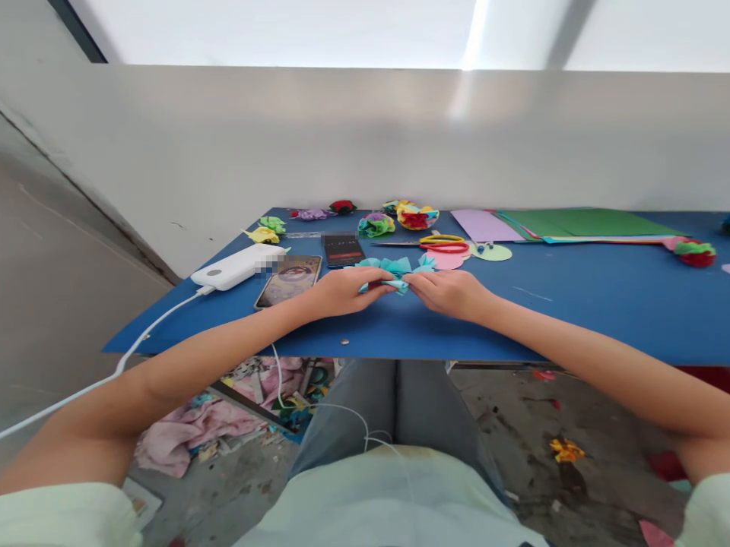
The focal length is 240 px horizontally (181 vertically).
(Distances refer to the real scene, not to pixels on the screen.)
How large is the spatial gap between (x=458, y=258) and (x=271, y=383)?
95.3cm

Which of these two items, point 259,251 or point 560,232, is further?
point 560,232

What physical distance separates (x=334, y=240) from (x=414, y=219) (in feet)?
0.628

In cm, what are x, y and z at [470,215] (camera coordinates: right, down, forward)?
(29.5, -21.6, 65.5)

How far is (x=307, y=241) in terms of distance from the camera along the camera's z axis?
555mm

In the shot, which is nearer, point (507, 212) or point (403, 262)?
point (403, 262)

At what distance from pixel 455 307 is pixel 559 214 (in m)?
0.661

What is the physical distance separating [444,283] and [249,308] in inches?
10.66

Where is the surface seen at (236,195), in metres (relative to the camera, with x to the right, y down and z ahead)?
(-0.378, -0.308, 0.735)

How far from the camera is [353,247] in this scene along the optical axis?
1.642ft

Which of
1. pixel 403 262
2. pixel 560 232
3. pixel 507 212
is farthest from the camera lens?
pixel 507 212

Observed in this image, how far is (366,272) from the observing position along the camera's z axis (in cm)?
29.7

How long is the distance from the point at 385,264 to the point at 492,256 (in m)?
0.231

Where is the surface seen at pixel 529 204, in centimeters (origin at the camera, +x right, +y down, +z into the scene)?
(49.6, -27.6, 69.7)

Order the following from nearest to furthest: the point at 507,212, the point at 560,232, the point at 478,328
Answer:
the point at 478,328
the point at 560,232
the point at 507,212

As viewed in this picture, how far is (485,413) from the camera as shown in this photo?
934mm

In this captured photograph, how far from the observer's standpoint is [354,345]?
29.6cm

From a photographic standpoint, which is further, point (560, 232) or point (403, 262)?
point (560, 232)

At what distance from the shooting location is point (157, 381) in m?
0.235

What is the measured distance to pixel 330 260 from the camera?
46.0 centimetres

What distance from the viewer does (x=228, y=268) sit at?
1.336ft

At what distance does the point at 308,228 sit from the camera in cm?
61.7

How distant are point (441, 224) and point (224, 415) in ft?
3.821
